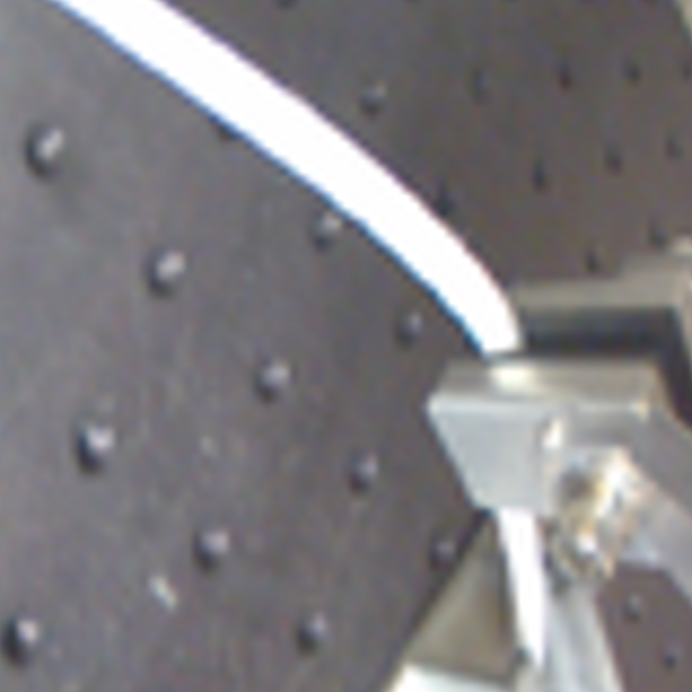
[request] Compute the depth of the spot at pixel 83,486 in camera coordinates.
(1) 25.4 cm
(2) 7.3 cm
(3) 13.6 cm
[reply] 3
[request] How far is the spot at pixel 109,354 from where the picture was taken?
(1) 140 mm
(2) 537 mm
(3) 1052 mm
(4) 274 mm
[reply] 1
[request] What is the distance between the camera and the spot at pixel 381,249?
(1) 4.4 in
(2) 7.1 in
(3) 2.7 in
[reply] 2
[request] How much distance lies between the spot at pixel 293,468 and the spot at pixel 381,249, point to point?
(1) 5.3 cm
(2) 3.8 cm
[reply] 2
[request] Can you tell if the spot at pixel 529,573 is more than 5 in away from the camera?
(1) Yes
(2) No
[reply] 1
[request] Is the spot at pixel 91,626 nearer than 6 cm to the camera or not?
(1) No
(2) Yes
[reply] 1
